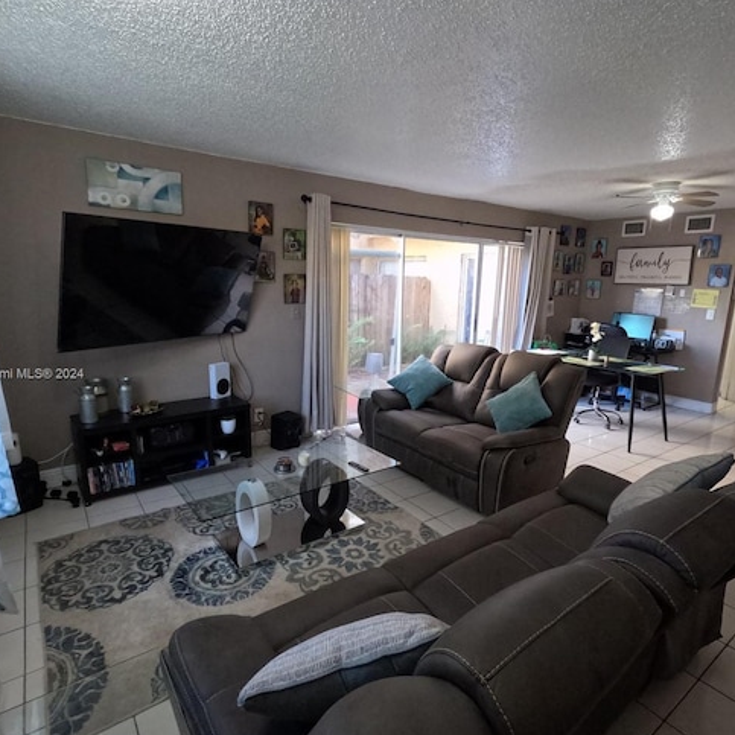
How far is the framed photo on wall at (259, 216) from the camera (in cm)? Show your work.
Edge pixels: (261, 201), (261, 236)
Physical size ≈ 28.5 cm
Size in the image = 236 - 201 = 35 px
Focal length ≈ 440 px
Distance = focal length * physical size / size in the image = 440 * 28.5 / 35 = 358.3 cm
